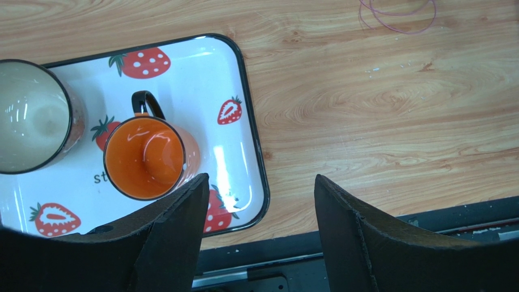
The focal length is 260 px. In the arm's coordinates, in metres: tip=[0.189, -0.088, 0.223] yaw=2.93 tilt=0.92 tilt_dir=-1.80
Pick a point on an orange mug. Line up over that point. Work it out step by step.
Orange mug: pixel (144, 158)
Spot straight below the gripper: (260, 169)
Gap right in the picture ≈ -0.155 m
Gap up in the picture ≈ 0.014 m
Picture right, in the arm's axes = (cos(yaw), sin(yaw)) = (cos(2.93), sin(2.93)) = (-0.978, 0.210)
Picture up, in the arm's axes = (-sin(yaw), cos(yaw)) = (-0.210, -0.978)
Move = gap right × picture right + gap up × picture up = -0.155 × (-0.978, 0.210) + 0.014 × (-0.210, -0.978) = (0.149, -0.046) m
New position = tip + move = (0.189, -0.088) + (0.149, -0.046) = (0.338, -0.134) m
Distance to move = √(0.149² + (-0.046)²) = 0.156 m
Lined up to begin with (within 0.02 m)? 0.156 ≥ 0.02, so no
